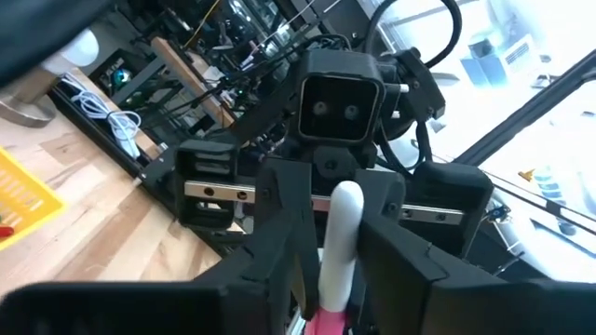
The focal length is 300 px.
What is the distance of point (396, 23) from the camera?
12.996 ft

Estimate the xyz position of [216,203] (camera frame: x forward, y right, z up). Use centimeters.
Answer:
(20.3, -5.6, -2.2)

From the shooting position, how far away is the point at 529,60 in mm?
2786

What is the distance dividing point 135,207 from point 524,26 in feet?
11.293

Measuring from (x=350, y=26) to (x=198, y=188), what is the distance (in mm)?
4599

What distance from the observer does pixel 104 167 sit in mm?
505

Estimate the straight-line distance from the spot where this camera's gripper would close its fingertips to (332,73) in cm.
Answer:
9.5

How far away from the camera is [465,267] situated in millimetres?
64

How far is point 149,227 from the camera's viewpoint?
1.633 feet

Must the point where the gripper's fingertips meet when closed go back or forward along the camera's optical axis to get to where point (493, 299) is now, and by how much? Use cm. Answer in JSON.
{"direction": "back", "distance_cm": 6.7}

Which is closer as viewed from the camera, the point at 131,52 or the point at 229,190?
the point at 229,190

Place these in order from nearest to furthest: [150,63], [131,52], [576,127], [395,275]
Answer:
[395,275]
[150,63]
[131,52]
[576,127]

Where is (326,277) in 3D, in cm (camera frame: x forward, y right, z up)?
(10.7, 0.9, -3.8)

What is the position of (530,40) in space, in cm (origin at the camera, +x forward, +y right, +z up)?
(270.5, 209.0, 117.9)

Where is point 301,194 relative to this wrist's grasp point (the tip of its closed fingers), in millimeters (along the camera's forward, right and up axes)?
(47, -9, 7)

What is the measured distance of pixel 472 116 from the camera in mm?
3406

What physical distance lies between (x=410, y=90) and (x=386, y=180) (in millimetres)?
103

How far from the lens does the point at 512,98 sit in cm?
295.0

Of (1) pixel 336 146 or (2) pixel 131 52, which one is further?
(2) pixel 131 52

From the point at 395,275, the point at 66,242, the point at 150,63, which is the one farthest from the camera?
the point at 150,63

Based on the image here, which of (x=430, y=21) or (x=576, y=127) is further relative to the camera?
(x=430, y=21)

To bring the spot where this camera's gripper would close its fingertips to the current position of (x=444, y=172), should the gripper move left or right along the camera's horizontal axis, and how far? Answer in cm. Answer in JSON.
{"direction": "right", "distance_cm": 7.5}

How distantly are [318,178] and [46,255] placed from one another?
0.326m

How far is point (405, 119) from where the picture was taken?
0.241 meters

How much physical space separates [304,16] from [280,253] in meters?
4.556

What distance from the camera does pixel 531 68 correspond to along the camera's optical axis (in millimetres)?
2788

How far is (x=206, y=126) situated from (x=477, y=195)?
10.496 feet
